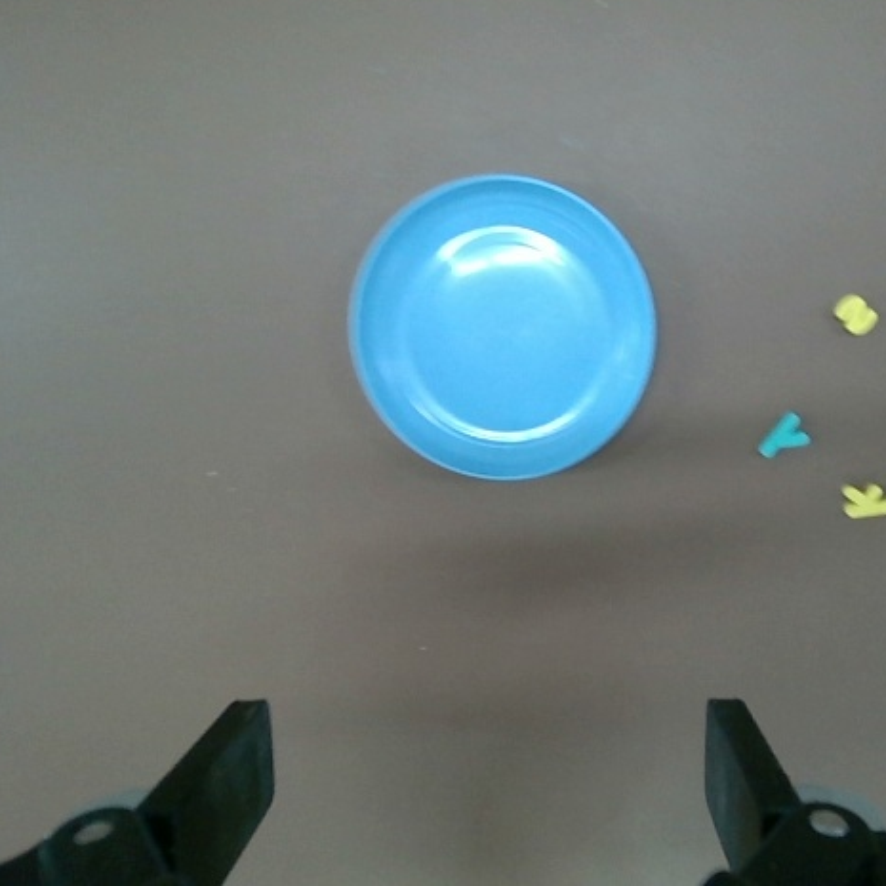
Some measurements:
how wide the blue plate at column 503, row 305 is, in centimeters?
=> 19.8cm.
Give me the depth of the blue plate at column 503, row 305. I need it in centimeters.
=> 49.6cm.
